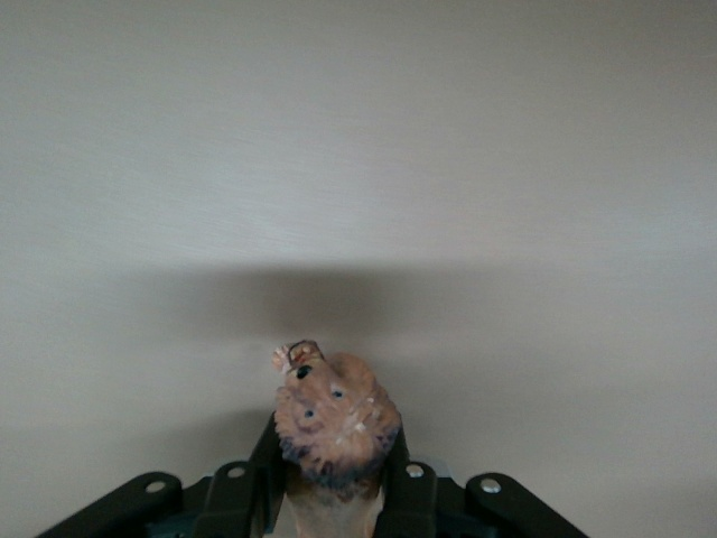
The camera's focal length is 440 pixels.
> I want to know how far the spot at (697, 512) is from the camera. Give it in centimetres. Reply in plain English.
The camera is 21.5 centimeters from the spot at (697, 512).
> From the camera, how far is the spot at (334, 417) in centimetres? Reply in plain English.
12.2 centimeters from the camera.
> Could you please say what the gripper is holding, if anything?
A small brownish animal figurine
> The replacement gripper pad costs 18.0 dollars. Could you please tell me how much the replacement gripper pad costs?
18.0 dollars
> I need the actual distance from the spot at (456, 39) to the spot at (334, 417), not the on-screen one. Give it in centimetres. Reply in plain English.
About 16.3 centimeters.
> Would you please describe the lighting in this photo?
The lighting is rather dim, with soft shadows on the pale surface.
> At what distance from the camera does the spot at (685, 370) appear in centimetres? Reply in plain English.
Close to 21.0 centimeters.
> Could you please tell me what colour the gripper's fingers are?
The gripper's fingers are black.
